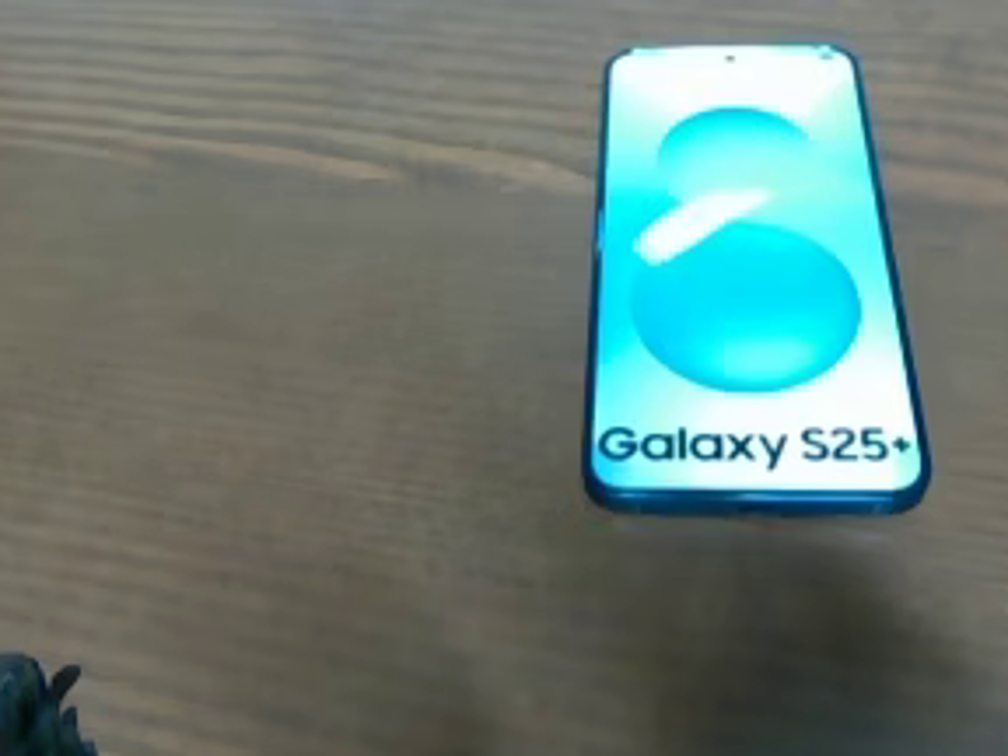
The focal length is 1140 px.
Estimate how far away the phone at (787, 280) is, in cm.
27.6
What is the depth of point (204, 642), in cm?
23.5
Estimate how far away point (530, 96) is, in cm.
34.7
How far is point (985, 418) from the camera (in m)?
0.262
